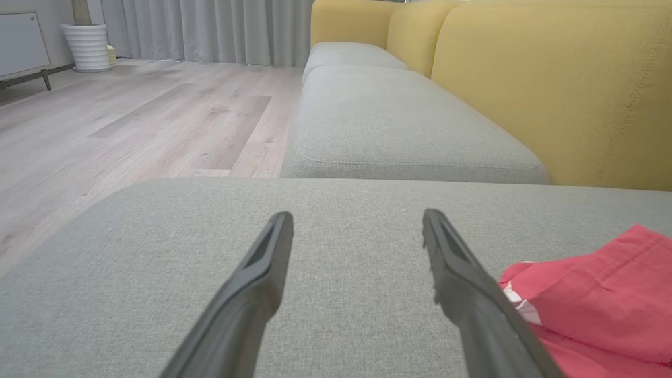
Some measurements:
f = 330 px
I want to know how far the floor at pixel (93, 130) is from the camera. It's roughly 1643 mm from the lens.
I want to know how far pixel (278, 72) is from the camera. It's roughly 3289 mm from the lens.
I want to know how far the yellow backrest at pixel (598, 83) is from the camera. It's roughly 603 mm from the lens.
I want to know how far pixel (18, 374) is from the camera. It's roughly 216 mm from the lens.
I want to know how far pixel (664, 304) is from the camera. It's roughly 194 mm from the lens.
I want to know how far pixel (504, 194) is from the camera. It's roughly 451 mm from the lens.
